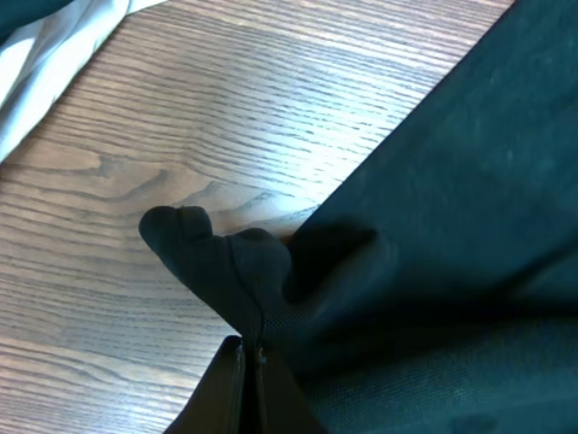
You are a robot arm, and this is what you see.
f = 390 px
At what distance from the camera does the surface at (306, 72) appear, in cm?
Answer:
about 22.9 centimeters
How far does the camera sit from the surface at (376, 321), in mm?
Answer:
about 253 millimeters
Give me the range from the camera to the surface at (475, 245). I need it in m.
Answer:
about 0.254 meters
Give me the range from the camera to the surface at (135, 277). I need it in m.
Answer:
about 0.230 meters
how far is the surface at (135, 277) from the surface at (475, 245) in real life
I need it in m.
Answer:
about 0.211 meters
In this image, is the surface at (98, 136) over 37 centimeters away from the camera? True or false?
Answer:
false
